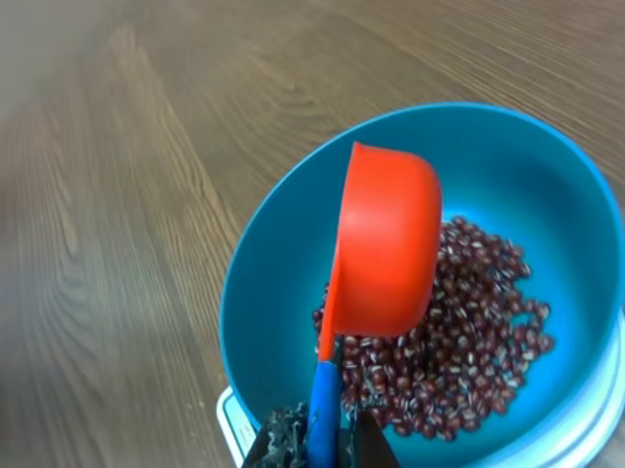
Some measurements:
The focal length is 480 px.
the bowl near (524, 185) side relative to gripper (left/right) ... right
the scoop near (391, 202) left/right of gripper ... right
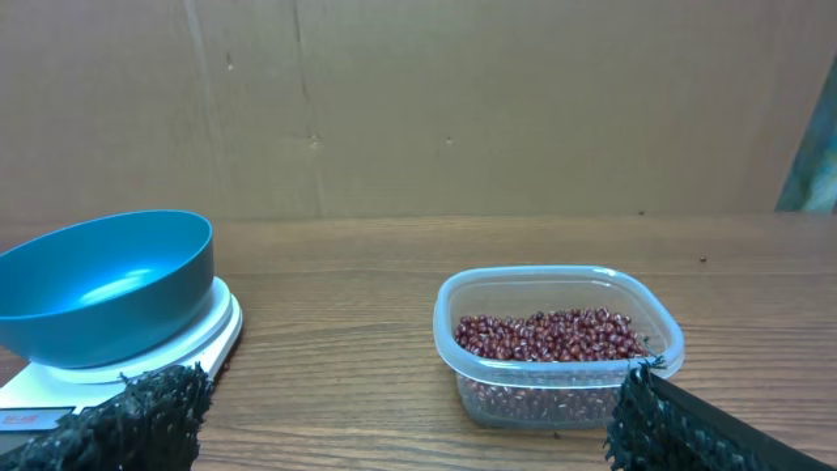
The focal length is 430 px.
the white scale near (47, 393) side relative to gripper (left/right) ... left
the blue bowl near (106, 283) left/right of gripper ... left
